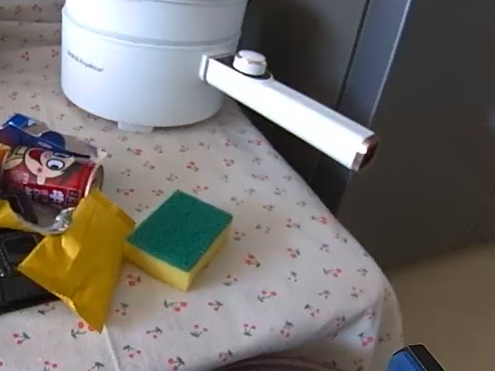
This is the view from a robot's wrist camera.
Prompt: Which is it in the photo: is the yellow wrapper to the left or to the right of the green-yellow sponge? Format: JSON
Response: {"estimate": "left"}

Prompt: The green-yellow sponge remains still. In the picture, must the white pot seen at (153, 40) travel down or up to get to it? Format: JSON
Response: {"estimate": "down"}

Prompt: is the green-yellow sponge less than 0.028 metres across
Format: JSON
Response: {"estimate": false}

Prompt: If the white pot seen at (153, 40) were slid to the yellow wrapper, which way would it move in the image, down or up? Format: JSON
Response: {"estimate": "down"}

